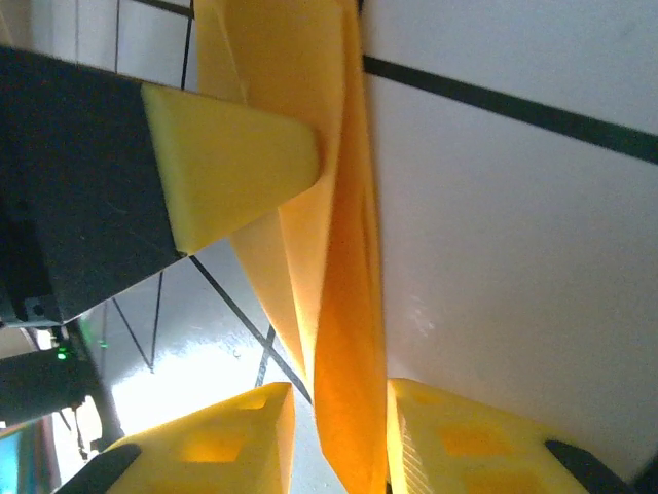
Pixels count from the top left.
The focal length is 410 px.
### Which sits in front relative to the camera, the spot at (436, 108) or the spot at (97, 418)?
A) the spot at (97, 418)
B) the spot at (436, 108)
B) the spot at (436, 108)

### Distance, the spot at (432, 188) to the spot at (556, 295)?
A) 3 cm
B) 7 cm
A) 3 cm

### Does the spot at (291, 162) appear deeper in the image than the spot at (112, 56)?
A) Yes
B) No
B) No

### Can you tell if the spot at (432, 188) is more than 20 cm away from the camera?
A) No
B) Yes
A) No

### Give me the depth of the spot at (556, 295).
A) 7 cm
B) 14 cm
A) 7 cm

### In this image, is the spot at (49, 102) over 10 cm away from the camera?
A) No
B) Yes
A) No

